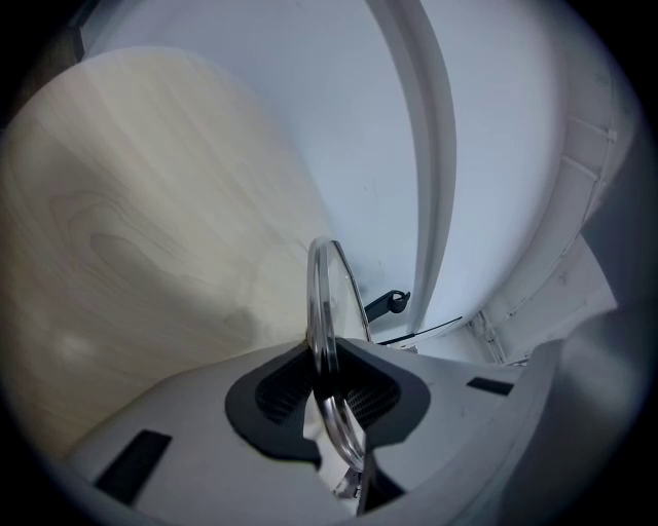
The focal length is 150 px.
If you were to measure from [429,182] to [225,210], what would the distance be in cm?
108.0

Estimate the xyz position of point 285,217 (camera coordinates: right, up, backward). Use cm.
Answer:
(-7.7, 8.0, -26.9)

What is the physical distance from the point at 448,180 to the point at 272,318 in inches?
41.55

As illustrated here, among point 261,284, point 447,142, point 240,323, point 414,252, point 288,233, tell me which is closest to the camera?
point 240,323

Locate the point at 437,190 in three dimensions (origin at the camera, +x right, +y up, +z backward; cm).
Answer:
(70.5, 45.7, -82.8)

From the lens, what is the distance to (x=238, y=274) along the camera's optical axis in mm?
125

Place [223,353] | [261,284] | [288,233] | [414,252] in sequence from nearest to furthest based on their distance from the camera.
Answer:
[223,353] → [261,284] → [288,233] → [414,252]

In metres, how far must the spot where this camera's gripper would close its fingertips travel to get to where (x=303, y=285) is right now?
0.152

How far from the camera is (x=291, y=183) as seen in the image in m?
0.375

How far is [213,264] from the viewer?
10.2 centimetres

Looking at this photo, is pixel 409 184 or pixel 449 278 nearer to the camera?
pixel 409 184

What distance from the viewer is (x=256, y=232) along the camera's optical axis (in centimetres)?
17.1

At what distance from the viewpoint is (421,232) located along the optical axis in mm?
1074

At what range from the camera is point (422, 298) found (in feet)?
5.680

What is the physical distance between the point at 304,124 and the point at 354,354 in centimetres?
83.6

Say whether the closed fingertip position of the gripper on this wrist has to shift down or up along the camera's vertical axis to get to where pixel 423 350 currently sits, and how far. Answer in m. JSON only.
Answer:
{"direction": "down", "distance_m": 1.971}

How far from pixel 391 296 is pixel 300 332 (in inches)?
42.39

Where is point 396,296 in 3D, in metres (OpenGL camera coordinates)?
(0.545, -0.282, -1.164)

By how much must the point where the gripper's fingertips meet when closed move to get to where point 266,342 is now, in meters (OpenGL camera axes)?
(-0.065, -0.022, -0.019)

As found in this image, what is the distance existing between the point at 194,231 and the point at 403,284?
170.2 centimetres

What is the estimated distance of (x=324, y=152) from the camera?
66.8 cm

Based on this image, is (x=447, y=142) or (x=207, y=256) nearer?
(x=207, y=256)

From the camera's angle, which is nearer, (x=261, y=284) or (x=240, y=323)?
(x=240, y=323)

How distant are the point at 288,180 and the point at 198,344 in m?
0.384

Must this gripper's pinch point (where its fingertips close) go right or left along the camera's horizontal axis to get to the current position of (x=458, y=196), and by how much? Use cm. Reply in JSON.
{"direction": "right", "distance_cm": 74.4}

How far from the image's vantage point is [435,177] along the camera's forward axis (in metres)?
0.773

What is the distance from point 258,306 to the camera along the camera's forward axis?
136mm
